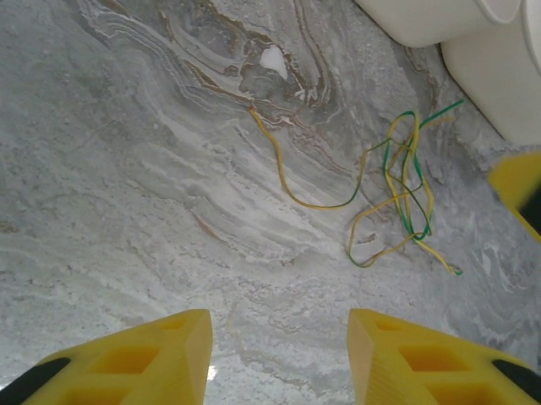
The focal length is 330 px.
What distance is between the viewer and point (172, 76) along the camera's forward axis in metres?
0.167

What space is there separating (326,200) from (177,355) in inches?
7.09

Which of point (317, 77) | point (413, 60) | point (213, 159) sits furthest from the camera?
point (413, 60)

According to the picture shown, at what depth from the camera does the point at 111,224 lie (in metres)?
0.150

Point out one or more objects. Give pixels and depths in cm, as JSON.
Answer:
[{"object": "marbled table", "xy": [128, 212], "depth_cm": 15.4}]

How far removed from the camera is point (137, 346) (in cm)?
7.1

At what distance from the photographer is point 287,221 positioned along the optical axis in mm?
213

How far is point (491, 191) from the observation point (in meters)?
0.412

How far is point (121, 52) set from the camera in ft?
0.500

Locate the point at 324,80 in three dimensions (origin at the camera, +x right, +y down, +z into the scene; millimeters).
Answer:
(35, -87, 234)

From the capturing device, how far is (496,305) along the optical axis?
0.421 m

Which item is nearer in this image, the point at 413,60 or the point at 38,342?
the point at 38,342

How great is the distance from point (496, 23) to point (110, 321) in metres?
0.303

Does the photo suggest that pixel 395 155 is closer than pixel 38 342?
No

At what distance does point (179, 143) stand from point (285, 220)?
81mm

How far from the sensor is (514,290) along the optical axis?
18.07 inches

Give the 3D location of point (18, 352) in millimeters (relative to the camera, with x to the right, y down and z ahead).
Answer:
(-101, 59, 129)

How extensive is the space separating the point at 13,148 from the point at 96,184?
32 mm
